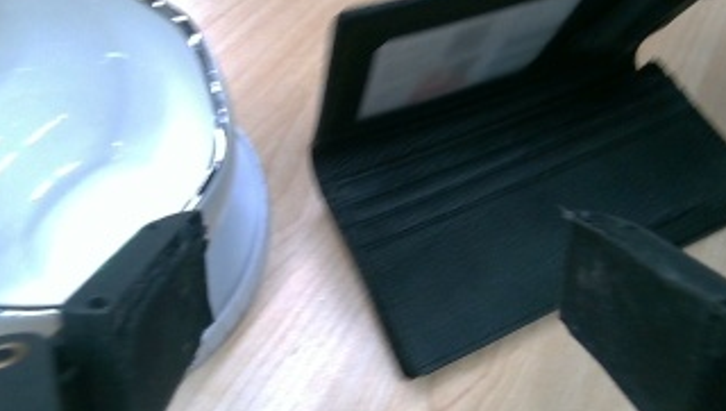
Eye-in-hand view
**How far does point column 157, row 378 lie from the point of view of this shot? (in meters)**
Close to 0.07 meters.

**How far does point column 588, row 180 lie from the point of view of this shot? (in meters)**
Close to 0.23 meters.

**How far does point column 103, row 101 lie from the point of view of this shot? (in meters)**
Close to 0.21 meters.

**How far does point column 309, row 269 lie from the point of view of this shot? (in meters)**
Close to 0.22 meters.

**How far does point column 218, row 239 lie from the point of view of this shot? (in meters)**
Close to 0.21 meters.

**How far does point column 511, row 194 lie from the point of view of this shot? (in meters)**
Close to 0.22 meters.

